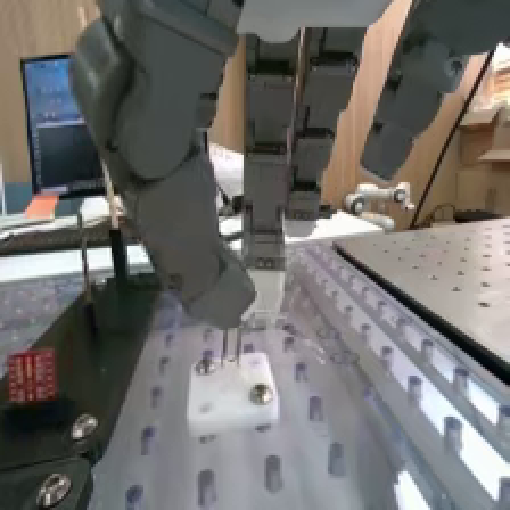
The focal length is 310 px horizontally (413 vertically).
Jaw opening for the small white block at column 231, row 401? 3.8 centimeters.
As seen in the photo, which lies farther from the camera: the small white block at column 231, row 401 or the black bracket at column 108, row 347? The black bracket.
